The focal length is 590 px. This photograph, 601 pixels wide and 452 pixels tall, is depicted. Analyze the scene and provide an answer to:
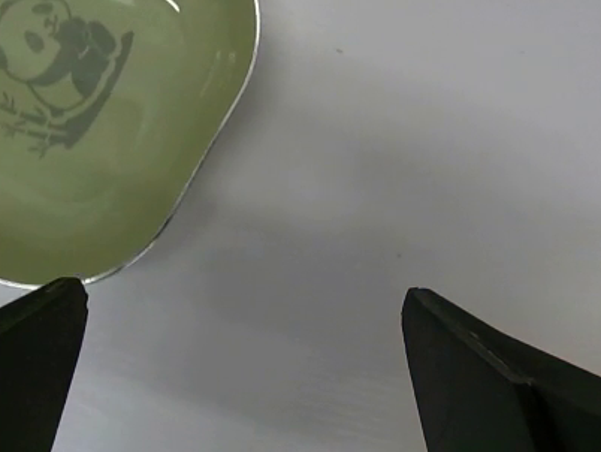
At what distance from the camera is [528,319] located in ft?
0.834

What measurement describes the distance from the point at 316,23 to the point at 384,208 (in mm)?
78

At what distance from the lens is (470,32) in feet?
0.791

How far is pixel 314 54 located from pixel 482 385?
6.56 inches

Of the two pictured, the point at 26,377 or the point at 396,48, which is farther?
the point at 396,48

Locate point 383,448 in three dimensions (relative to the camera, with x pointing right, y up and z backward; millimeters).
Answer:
(35, -94, -249)

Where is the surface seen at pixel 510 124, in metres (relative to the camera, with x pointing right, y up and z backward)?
(0.086, 0.041, -0.247)

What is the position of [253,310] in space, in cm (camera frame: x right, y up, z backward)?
(-1.9, -3.4, -23.6)

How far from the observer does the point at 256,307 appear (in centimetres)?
23.6

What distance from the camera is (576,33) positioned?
248mm

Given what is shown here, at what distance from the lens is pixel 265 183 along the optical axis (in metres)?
0.233

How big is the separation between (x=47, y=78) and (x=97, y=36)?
0.080 feet

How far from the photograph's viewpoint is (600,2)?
0.249 meters

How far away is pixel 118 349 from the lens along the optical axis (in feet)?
0.752

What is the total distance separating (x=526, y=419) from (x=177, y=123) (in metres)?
0.177

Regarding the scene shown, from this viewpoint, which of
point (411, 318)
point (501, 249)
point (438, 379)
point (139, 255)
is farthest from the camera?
point (501, 249)

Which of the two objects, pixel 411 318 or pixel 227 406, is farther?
pixel 227 406

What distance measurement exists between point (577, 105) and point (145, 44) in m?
0.177

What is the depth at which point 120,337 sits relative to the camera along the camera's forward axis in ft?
0.751

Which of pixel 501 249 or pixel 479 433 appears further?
pixel 501 249

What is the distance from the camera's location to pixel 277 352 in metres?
0.239

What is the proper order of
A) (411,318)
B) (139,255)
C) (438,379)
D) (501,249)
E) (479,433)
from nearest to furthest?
(479,433) → (438,379) → (411,318) → (139,255) → (501,249)

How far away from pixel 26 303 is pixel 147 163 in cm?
11.0
